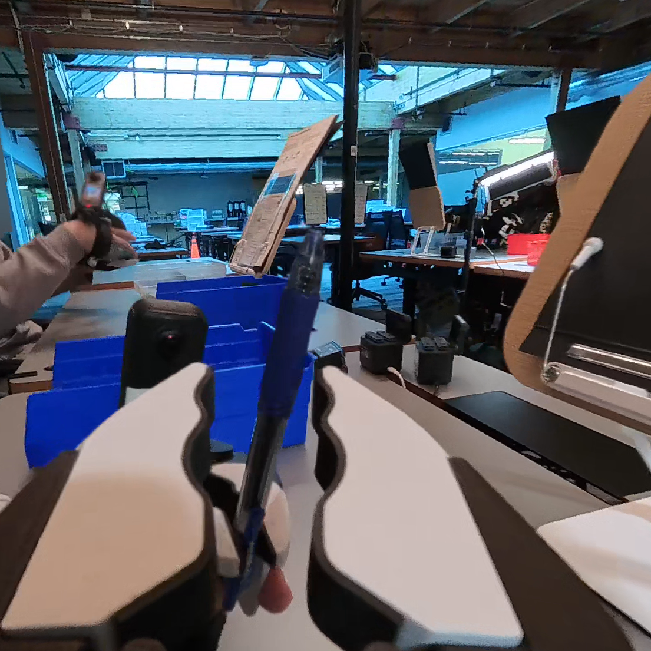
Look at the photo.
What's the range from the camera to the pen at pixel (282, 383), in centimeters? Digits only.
13.5
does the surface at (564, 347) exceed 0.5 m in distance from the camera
No
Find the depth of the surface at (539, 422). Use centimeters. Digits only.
58.8
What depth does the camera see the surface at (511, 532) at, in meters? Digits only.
0.079
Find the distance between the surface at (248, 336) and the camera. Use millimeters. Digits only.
676
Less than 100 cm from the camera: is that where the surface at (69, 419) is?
Yes
